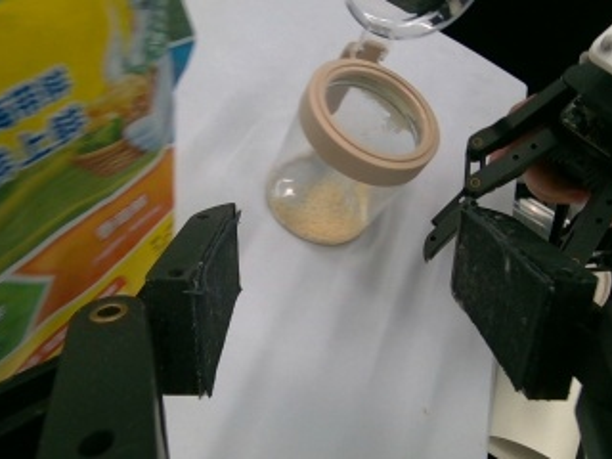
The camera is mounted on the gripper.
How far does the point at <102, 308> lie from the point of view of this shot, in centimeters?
7.2

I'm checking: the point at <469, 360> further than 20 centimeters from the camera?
Yes

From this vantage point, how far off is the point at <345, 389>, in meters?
0.243

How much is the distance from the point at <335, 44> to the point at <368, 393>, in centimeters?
31.3

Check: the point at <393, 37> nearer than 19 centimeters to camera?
No

